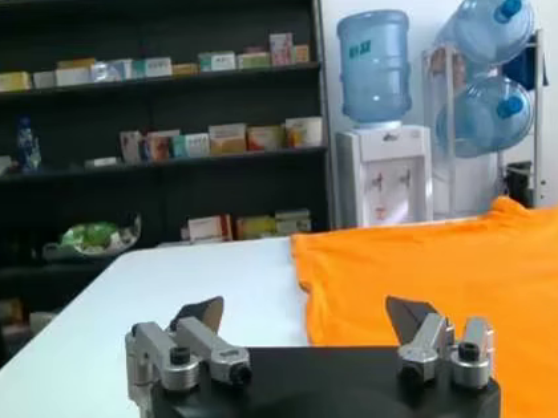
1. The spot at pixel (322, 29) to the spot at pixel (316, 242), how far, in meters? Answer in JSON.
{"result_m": 1.41}
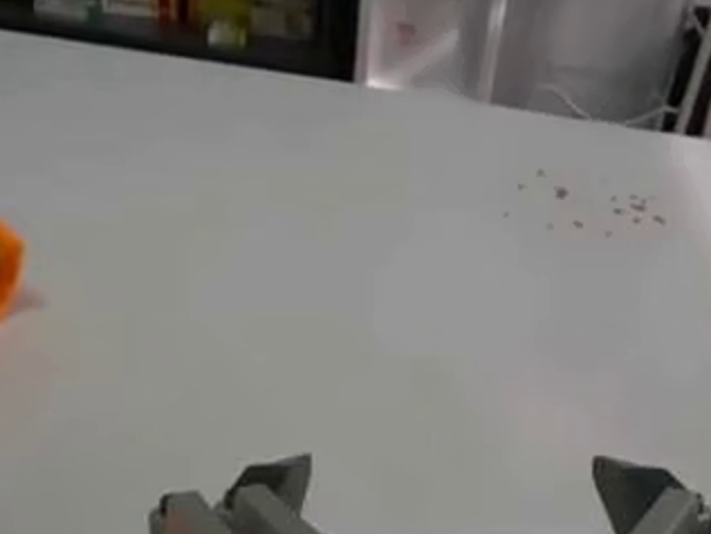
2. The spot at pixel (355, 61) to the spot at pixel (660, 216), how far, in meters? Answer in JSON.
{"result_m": 1.28}
